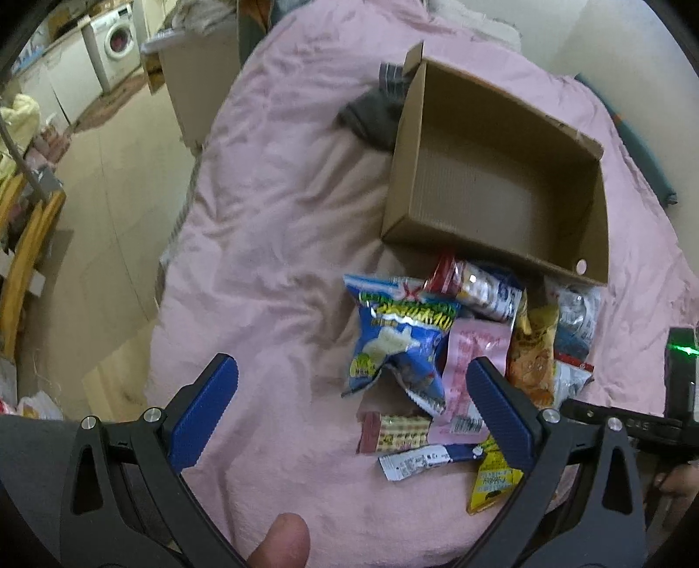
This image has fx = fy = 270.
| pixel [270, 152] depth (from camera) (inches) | 11.7 |
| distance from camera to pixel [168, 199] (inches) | 32.0 |
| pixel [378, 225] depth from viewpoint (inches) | 11.0 |
